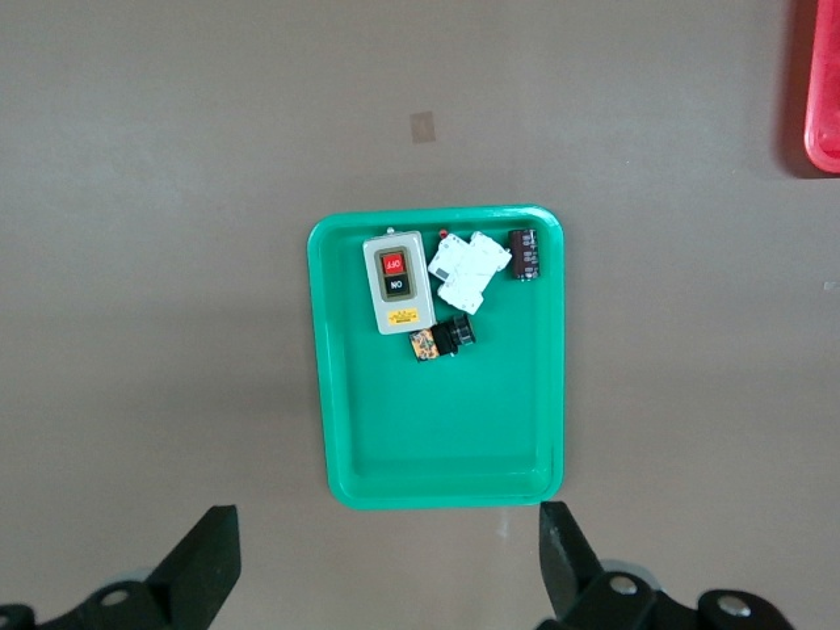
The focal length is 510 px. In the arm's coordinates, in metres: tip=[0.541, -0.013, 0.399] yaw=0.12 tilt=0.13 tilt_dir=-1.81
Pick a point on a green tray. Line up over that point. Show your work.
Green tray: at (448, 432)
Spot straight below the gripper: (429, 309)
Error right in the picture ≈ 0.018 m
Error up in the picture ≈ -0.152 m
Picture right, in the arm's axes = (cos(yaw), sin(yaw)) = (cos(0.12), sin(0.12)) = (0.993, 0.120)
Picture up, in the arm's axes = (-sin(yaw), cos(yaw)) = (-0.120, 0.993)
Move = error right · picture right + error up · picture up = 0.018 · (0.993, 0.120) + (-0.152) · (-0.120, 0.993) = (0.036, -0.149) m
Goal = tip + move = (0.541, -0.013) + (0.036, -0.149) = (0.577, -0.162) m
Distance to move = √(0.036² + (-0.149)²) = 0.153 m
Lined up to begin with (within 0.02 m)? 0.153 ≥ 0.02, so no
